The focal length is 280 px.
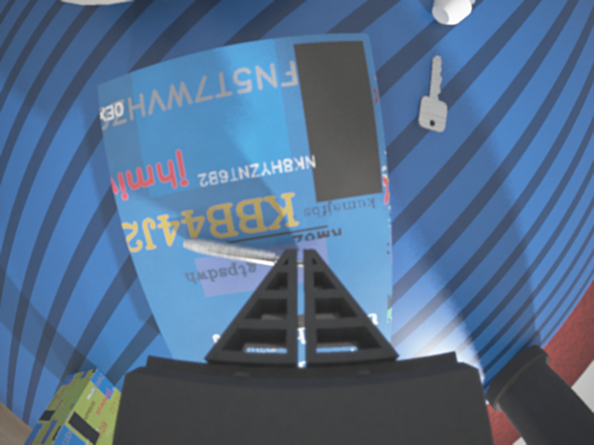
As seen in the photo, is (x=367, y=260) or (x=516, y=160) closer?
(x=367, y=260)

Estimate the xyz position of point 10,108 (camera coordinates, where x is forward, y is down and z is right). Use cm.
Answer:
(10.8, -8.0, -19.9)

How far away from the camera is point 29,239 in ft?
0.440

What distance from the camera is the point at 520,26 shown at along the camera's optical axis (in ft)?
0.405

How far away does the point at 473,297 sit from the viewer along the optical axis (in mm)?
177

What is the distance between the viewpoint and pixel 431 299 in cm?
17.2

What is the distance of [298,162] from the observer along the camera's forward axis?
114 millimetres

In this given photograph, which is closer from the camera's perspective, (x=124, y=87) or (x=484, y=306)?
(x=124, y=87)

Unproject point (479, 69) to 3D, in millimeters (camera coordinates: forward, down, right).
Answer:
(133, -97, 116)

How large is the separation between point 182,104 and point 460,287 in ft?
0.669

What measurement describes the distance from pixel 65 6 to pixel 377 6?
0.197 meters

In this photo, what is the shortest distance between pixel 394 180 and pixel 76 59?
0.668 feet

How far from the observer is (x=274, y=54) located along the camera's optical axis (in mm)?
101

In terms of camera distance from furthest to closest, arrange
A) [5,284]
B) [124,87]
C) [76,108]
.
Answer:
[5,284], [76,108], [124,87]

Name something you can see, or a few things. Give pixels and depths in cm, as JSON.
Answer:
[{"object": "book", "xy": [251, 177], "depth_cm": 11.4}, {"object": "key", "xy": [432, 102], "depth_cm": 13.4}, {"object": "box", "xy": [79, 413], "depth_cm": 12.3}, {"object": "plug", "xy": [233, 251], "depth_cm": 11.5}]

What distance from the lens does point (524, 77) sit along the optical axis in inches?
5.31

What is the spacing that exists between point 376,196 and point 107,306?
180mm

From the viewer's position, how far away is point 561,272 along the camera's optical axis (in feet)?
0.615
